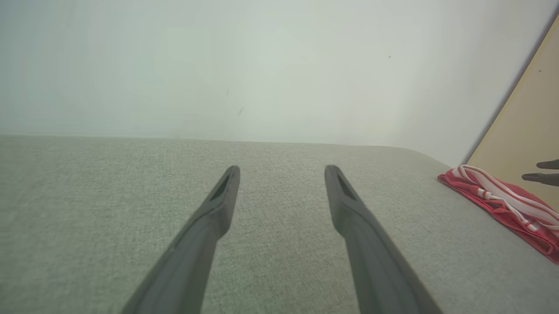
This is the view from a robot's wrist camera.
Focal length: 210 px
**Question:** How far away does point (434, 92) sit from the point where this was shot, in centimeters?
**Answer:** Its depth is about 67.7 cm.

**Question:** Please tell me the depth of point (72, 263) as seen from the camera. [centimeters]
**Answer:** Somewhere near 10.1 cm.

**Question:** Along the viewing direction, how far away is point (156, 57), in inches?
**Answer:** 13.9 in from the camera.

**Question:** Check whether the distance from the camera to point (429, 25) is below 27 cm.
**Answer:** Nope

